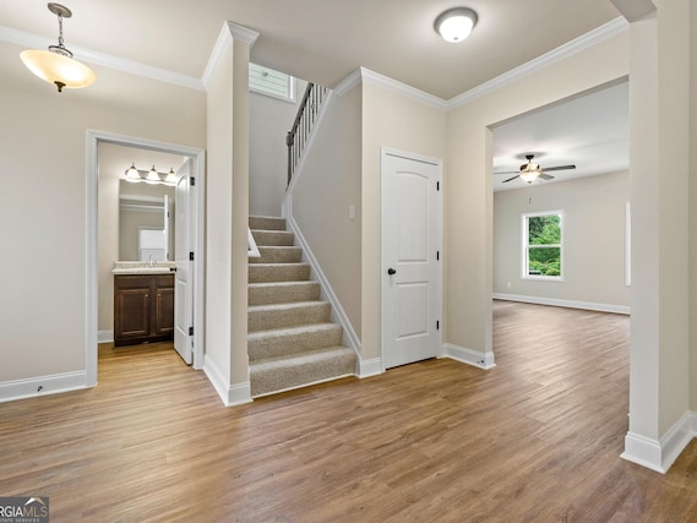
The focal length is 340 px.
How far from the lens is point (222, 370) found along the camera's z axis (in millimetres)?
2828

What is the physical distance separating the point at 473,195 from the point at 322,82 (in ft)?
6.42

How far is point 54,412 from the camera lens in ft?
8.24

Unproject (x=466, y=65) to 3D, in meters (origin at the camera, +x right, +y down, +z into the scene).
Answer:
(1.07, -1.77, 3.04)

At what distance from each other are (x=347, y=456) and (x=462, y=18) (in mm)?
2923

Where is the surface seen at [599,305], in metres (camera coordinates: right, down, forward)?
(5.22, 0.92, 6.85)

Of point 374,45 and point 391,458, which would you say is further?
point 374,45

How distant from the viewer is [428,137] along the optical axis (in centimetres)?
365

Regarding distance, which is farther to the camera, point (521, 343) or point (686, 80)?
point (521, 343)

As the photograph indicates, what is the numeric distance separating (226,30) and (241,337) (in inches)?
91.9

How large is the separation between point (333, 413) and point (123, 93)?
10.6 feet

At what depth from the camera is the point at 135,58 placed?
3023 mm

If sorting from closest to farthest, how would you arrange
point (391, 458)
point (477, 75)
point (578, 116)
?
point (391, 458)
point (477, 75)
point (578, 116)

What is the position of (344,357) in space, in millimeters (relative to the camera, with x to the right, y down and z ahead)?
(-27, 900, 3211)

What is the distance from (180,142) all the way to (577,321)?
651cm

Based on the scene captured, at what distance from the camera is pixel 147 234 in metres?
4.96

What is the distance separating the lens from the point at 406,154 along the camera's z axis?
3.47m

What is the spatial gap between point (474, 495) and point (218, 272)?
94.3 inches

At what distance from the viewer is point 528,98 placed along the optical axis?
9.99ft

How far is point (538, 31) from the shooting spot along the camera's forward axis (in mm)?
2544

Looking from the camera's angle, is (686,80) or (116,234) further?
(116,234)

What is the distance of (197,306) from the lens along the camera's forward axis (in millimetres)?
3433

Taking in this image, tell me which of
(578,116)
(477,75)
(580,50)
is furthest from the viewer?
(578,116)
